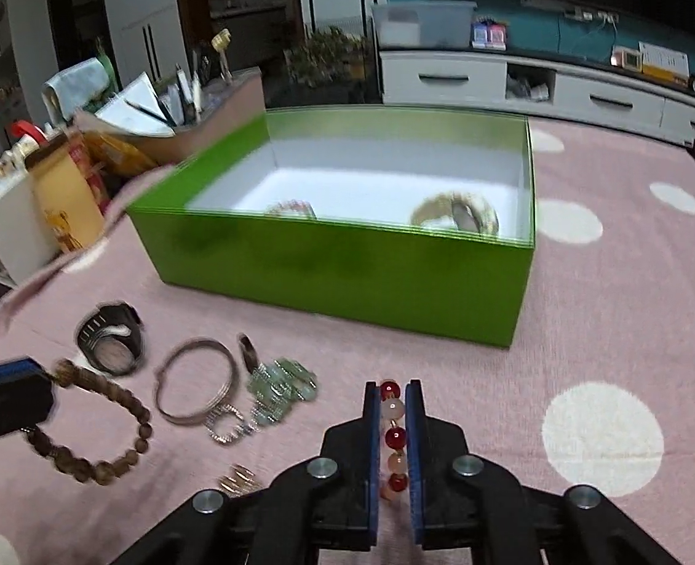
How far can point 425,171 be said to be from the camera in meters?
0.36

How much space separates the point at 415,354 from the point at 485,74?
1.73 m

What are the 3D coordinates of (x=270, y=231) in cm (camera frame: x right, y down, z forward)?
(-4.3, -2.8, 20.4)

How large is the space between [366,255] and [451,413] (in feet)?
0.30

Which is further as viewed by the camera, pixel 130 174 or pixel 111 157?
pixel 130 174

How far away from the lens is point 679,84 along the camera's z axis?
1209 mm

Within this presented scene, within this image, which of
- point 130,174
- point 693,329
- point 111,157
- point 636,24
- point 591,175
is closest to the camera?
point 693,329

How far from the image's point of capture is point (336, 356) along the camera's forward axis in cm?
21.6

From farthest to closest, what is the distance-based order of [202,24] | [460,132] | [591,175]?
[202,24]
[591,175]
[460,132]

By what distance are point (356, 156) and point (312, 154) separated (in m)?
0.05

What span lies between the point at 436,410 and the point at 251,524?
0.13 m

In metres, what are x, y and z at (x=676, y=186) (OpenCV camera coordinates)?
(0.395, -0.124, 0.320)

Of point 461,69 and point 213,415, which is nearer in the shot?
point 213,415

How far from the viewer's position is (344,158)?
383 mm

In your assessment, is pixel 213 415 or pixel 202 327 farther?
pixel 202 327

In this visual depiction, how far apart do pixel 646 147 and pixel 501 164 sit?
319mm

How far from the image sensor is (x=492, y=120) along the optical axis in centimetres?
29.8

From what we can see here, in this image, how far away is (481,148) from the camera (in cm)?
31.9

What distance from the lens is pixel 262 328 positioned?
241 mm

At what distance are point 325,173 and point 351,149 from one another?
40mm

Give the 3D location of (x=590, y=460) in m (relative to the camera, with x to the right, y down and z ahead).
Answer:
(0.115, 0.086, 0.140)

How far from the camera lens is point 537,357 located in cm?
19.2

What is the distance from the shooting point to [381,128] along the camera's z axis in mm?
346
